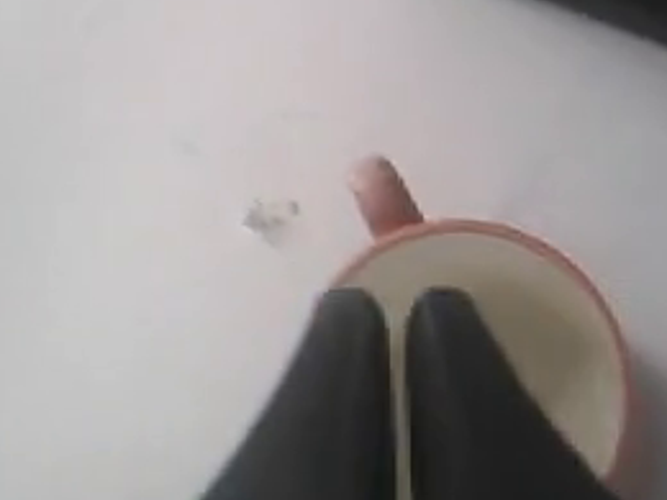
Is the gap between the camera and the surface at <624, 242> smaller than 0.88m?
yes
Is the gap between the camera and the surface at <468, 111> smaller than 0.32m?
no
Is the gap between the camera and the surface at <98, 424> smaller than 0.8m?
yes
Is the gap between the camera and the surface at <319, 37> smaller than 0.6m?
yes
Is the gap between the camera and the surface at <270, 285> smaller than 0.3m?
no
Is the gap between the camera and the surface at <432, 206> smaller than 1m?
yes
